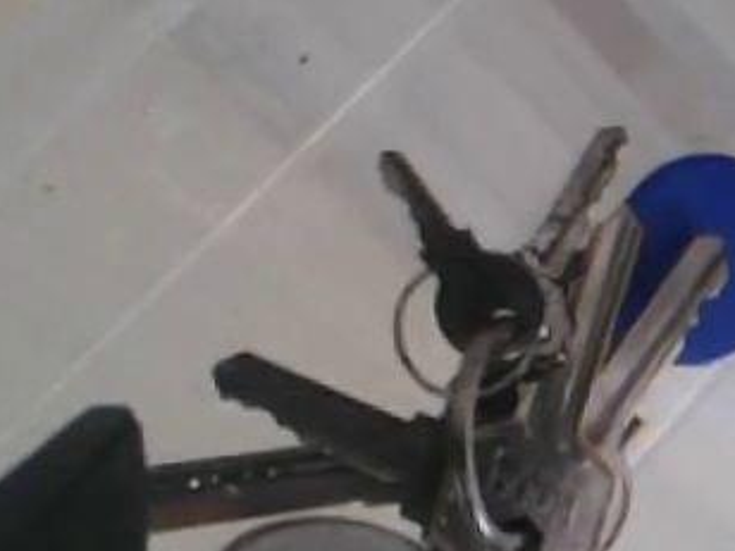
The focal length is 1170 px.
How far do you reckon pixel (22, 201) is from pixel (46, 418) (centimetres)?
Around 5.1 centimeters.
What distance is pixel (46, 418) from the camera at (centimetres)?
It's roughly 29.0 centimeters from the lens.
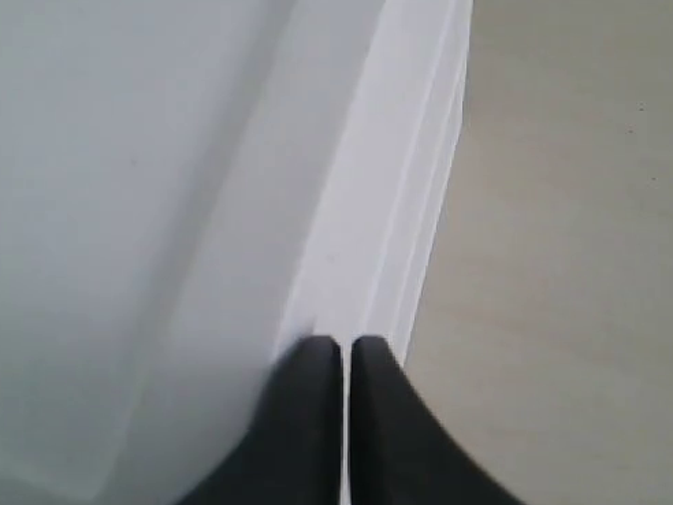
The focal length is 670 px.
How far do you reckon pixel (230, 25) is from pixel (561, 47) (centimetres)?
Around 32.4 centimeters.
What distance is pixel (88, 104) from the camera at (centimetres)?
It's roughly 12.2 centimeters from the lens.
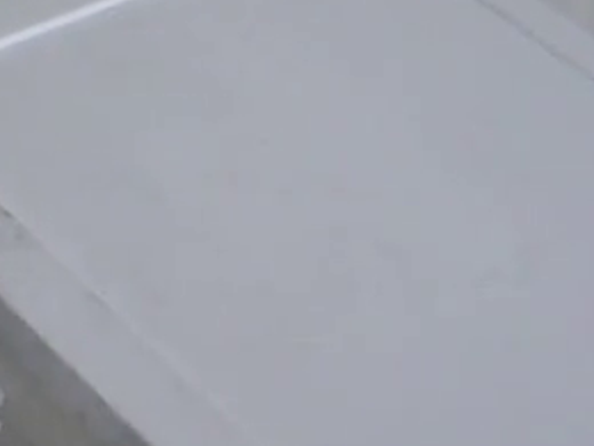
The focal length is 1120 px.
How far do you reckon pixel (320, 307) is from pixel (247, 156) (centimetres)?
Around 5.8 centimeters.
What distance is pixel (126, 373) from the camera at (centimetres)?
It's roughly 27.2 centimeters from the lens.
